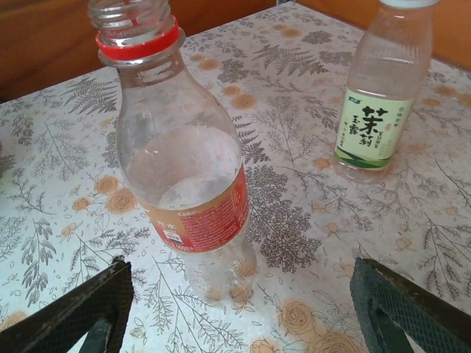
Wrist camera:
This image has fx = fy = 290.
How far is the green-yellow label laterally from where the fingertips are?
Looks like 12.2 centimetres right.
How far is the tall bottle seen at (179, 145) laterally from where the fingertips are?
Looks like 2.7 centimetres left.
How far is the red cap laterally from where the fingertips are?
Looks like 3.1 centimetres left.
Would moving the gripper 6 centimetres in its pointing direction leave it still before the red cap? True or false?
false
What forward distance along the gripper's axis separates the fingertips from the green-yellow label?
18.8 centimetres or so.
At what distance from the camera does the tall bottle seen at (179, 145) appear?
12.3 centimetres.
